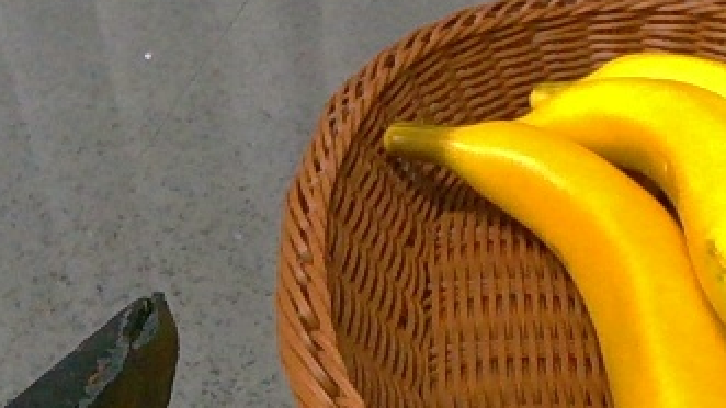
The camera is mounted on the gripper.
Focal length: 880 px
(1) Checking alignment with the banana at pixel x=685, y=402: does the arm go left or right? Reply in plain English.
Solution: The banana at pixel x=685, y=402 is positioned to the gripper's right.
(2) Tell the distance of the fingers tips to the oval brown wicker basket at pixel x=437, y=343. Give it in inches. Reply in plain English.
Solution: The separation between the fingertips and the oval brown wicker basket at pixel x=437, y=343 measures 8.3in.
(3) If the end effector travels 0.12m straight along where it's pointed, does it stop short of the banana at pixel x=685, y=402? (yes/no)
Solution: no
